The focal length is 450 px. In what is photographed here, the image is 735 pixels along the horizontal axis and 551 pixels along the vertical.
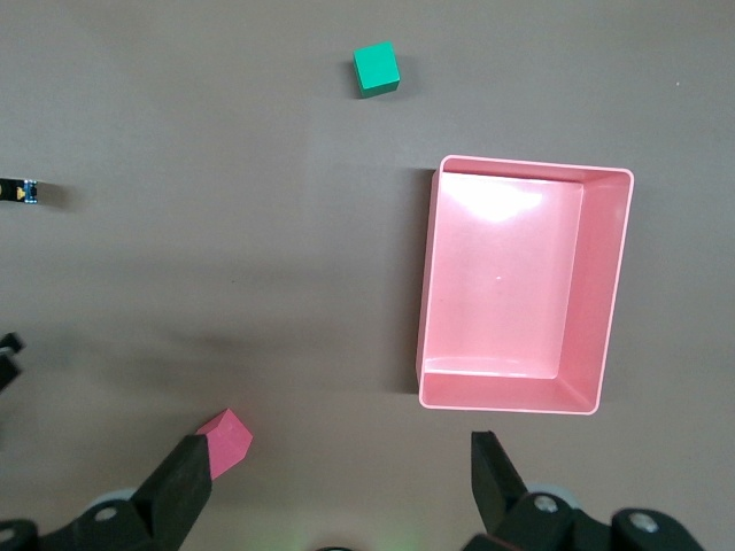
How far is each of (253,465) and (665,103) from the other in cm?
80.9

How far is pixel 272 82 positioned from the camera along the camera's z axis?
0.601 m

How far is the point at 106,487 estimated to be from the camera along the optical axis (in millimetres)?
690

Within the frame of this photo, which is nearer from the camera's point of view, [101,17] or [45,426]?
[101,17]

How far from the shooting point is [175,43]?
0.589 meters

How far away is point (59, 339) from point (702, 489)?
103.7cm

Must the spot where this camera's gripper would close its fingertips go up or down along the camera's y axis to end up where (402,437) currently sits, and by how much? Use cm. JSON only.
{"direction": "down", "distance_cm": 19.1}

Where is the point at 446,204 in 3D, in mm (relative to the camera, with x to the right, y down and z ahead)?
(108, -104, 636)

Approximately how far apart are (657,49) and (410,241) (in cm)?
43.0

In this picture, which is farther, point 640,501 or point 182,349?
point 640,501

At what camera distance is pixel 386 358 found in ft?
2.198

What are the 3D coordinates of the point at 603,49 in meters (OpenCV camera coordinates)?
(0.321, -0.313, 0.606)

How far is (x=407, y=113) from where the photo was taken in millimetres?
613

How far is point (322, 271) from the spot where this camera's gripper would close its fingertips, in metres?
0.490

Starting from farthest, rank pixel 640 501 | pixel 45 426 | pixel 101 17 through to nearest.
1. pixel 640 501
2. pixel 45 426
3. pixel 101 17

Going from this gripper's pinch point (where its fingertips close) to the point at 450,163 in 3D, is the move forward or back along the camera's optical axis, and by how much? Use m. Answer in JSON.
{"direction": "forward", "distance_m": 0.410}

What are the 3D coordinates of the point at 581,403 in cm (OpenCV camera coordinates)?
(29.3, 17.5, 61.3)

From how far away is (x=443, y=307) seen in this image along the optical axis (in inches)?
26.03

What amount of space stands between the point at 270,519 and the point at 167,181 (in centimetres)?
54.4

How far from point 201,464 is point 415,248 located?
525 millimetres

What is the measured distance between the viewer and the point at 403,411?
2.244ft

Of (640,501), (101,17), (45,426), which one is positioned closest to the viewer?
(101,17)

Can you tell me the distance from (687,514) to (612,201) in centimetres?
55.1

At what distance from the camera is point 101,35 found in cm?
58.5

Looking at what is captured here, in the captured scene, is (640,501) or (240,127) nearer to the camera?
(240,127)

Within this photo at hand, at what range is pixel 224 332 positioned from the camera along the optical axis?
0.656m

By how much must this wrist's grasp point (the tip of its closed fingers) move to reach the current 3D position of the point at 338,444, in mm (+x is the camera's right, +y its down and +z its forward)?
(-39, 201, 526)
